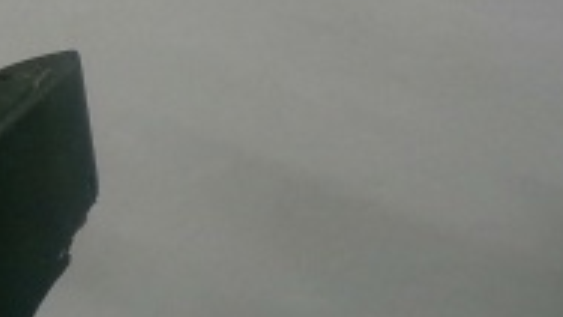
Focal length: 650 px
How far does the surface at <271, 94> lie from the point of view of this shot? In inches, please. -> 5.4 inches
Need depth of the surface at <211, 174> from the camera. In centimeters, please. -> 13.2 centimeters
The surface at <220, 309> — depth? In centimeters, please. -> 12.1 centimeters
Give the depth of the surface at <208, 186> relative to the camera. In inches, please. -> 5.1 inches
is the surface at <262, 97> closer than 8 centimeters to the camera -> Nope
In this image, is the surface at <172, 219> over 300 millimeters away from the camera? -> Nope
